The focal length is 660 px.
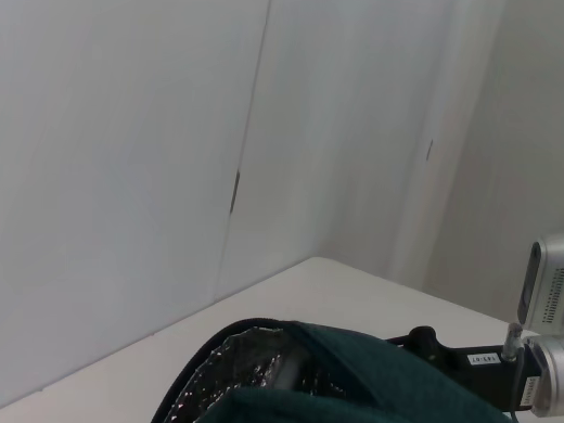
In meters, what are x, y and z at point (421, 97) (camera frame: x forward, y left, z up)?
(1.171, -0.247, 0.203)

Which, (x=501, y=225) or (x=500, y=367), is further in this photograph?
(x=501, y=225)

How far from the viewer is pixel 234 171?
0.662m

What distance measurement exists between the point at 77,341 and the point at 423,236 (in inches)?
46.93

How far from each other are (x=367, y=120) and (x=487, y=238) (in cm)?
91.1

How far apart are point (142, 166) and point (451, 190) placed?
52.89 inches

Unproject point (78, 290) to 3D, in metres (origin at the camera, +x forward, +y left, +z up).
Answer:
(0.506, 0.154, -0.060)

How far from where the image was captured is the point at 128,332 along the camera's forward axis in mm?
585

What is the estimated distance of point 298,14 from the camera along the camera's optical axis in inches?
26.50

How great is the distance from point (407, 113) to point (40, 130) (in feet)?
2.631

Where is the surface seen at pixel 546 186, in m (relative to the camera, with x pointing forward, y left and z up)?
(1.668, -0.666, 0.064)

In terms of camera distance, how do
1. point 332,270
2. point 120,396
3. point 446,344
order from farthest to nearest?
point 332,270
point 446,344
point 120,396

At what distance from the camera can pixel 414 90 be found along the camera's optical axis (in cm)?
112.3

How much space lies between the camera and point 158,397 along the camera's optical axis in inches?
20.93

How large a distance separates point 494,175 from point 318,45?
109.7 centimetres

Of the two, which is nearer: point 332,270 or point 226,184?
point 226,184

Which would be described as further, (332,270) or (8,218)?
(332,270)

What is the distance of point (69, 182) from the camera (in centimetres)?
46.1

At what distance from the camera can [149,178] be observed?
21.19 inches

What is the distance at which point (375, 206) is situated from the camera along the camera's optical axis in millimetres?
1144

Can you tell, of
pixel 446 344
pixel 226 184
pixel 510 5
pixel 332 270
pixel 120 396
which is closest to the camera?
pixel 120 396

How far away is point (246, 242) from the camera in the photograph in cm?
73.6

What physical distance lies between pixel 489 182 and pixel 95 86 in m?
1.424
